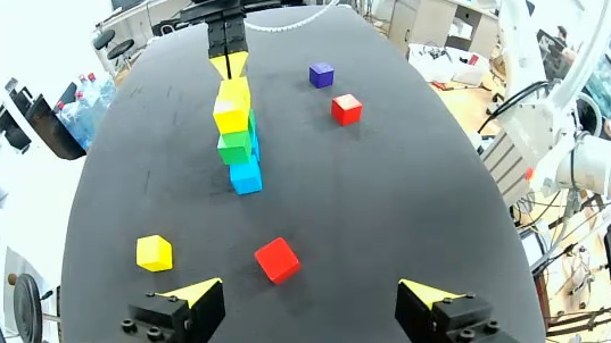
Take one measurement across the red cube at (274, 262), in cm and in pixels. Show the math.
Actual size ≈ 3.2 cm
Endpoints: (263, 270), (293, 250)
Size in the image = √((293 - 263)² + (270 - 250)²) = 36 px
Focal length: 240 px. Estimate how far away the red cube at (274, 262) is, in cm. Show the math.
Distance from the camera = focal length × actual size / size in the image = 240 × 3.2 / 36 = 21.3 cm
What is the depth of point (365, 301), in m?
0.213
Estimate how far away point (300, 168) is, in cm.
28.8
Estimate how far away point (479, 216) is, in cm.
25.7
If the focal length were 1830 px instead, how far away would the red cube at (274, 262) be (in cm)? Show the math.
Distance from the camera = focal length × actual size / size in the image = 1830 × 3.2 / 36 = 162.7 cm
